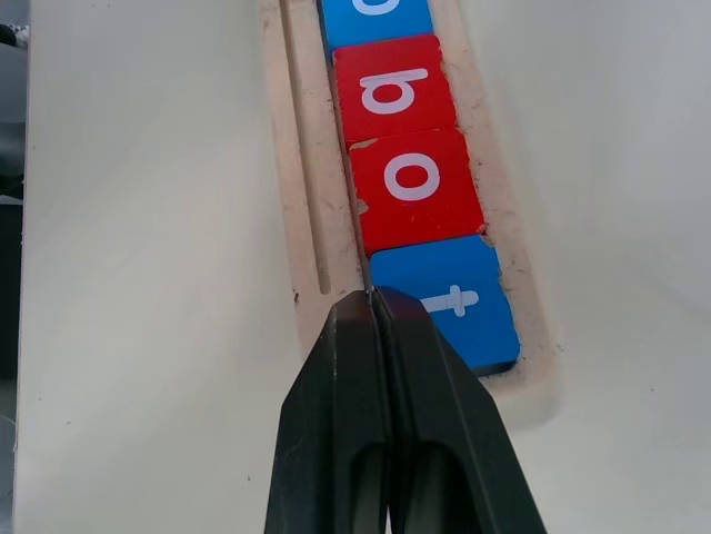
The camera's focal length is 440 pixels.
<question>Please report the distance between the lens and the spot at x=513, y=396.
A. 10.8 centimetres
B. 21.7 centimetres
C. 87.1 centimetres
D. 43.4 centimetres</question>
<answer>A</answer>
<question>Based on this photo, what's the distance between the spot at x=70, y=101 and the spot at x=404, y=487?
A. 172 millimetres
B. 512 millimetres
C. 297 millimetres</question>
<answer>A</answer>
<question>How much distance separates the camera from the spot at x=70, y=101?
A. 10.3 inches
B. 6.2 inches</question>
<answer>B</answer>
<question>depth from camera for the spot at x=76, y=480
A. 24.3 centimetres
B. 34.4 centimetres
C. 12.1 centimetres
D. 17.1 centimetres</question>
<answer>C</answer>
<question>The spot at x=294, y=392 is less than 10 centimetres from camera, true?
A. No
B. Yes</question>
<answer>B</answer>
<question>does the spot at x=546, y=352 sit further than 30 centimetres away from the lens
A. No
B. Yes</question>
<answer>A</answer>
